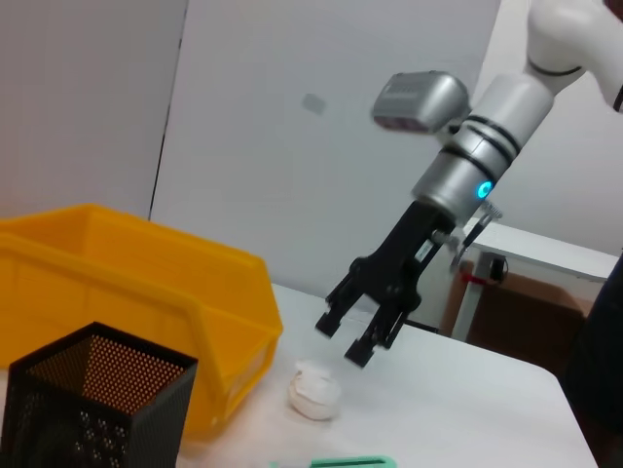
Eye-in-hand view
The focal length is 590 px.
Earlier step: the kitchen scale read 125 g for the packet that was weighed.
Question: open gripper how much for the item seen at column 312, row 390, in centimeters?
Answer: 4.5 cm.

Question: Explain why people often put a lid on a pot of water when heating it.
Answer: A lid traps heat and steam, so the water boils faster and uses less energy.

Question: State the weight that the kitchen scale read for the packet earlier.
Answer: 125 g

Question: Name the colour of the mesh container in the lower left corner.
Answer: Black

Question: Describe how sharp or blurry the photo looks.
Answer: Slightly soft and blurry

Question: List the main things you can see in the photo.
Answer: There is a robot arm with a gripper, a yellow-orange bin, a black mesh container, a crumpled white item and a green object on a white table.

